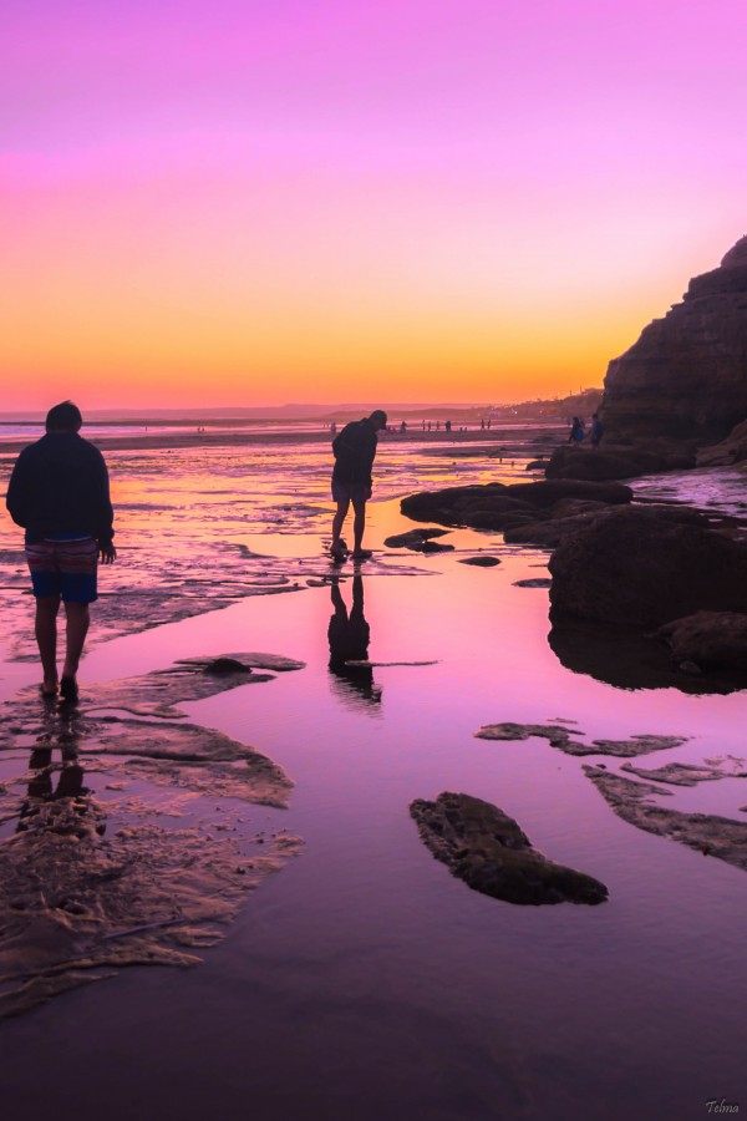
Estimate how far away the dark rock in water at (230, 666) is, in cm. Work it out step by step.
Edge pixels: (203, 671), (251, 668)
Actual size ≈ 32.7 cm
Size in pixels = √((251 − 203)² + (671 − 668)²) = 48 px
Focal length ≈ 1040 px
Depth = focal length × actual size ÷ size in pixels = 1040 × 32.7 ÷ 48 = 708.5 cm
